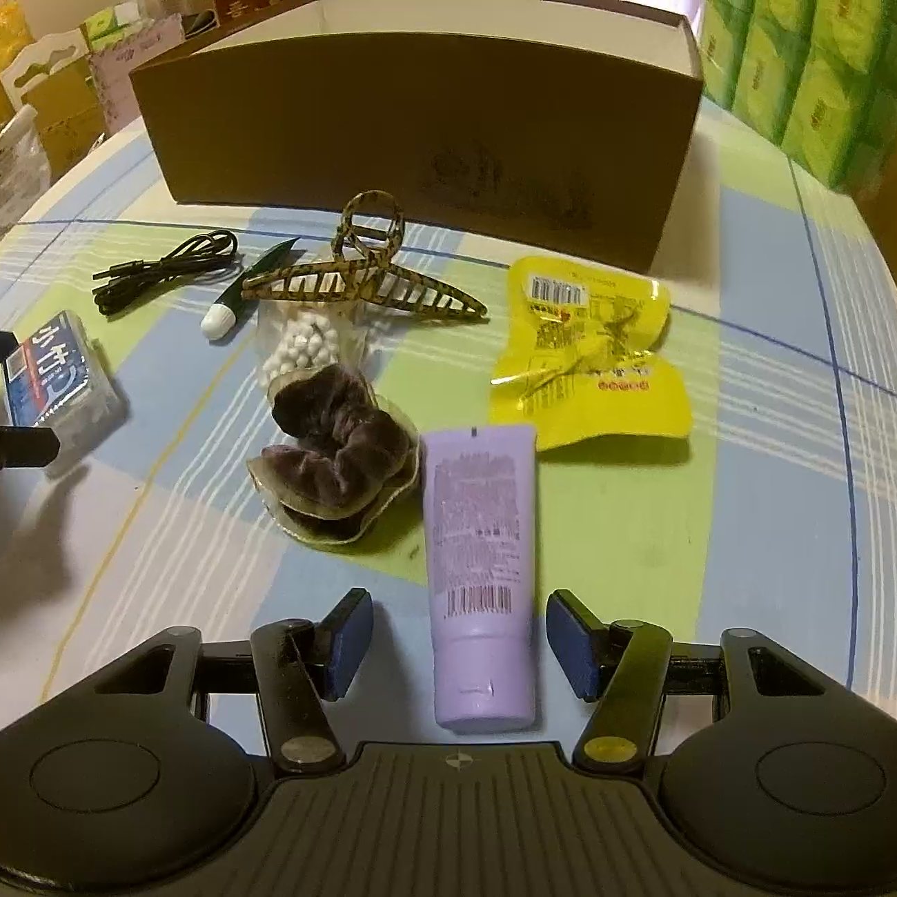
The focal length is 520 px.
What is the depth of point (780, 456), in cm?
20.1
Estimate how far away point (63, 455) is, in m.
0.20
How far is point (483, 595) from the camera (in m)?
0.14
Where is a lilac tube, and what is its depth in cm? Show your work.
Pixel: (481, 567)
Edges: (428, 581), (535, 579)
Size in pixels = sqrt((535 - 428)**2 + (581 - 579)**2) = 107 px
Physical size ~ 3.1 cm
Distance from the camera = focal length * physical size / size in pixels = 520 * 3.1 / 107 = 15.1 cm
